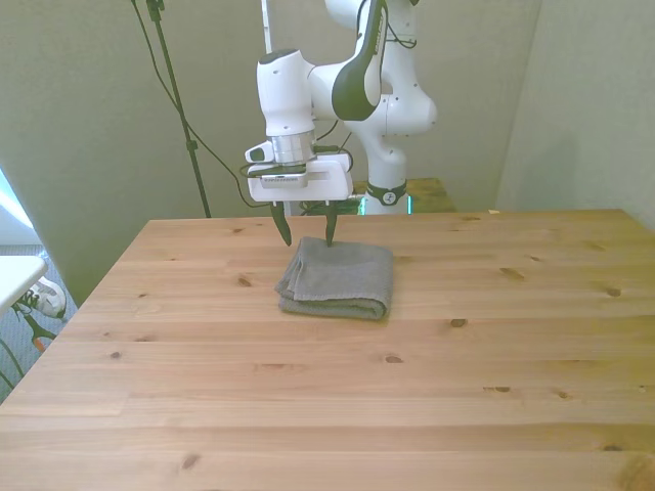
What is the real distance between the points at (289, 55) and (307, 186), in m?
0.217
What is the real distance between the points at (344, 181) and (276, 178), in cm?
13.2
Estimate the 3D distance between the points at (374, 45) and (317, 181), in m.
0.252
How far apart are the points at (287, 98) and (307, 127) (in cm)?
6.0
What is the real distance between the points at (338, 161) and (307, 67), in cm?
17.6
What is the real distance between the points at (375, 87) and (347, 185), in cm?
17.1
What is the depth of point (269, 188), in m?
0.764
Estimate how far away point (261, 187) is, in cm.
76.9
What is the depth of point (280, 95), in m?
0.652
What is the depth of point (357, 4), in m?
0.728
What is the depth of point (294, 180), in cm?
73.9
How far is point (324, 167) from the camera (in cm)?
70.8
